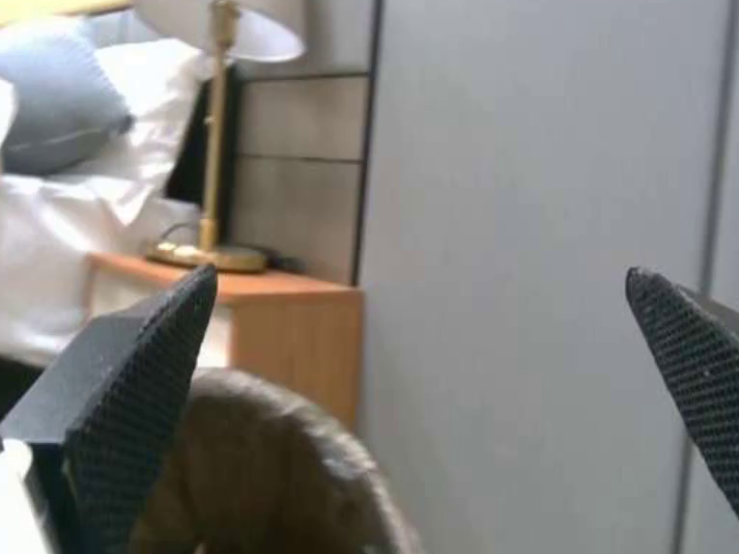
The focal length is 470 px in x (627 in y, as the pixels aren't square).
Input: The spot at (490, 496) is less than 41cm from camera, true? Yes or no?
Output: No
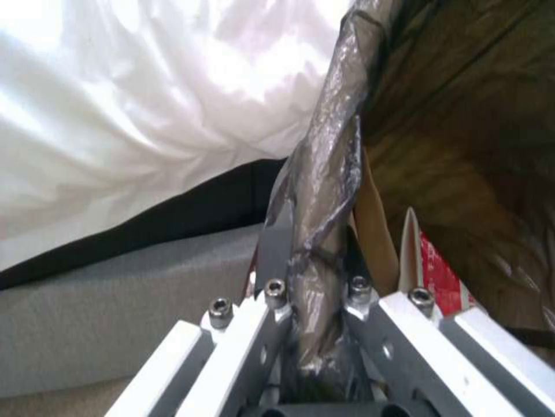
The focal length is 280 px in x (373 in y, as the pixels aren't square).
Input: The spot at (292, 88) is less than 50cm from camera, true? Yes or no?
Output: Yes
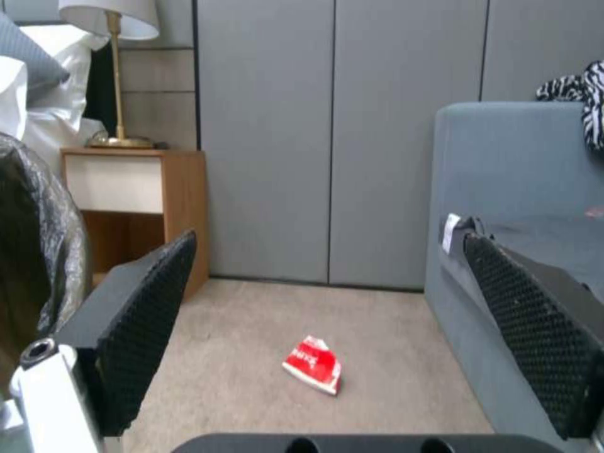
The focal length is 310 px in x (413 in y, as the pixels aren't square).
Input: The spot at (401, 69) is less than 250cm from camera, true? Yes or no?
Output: Yes
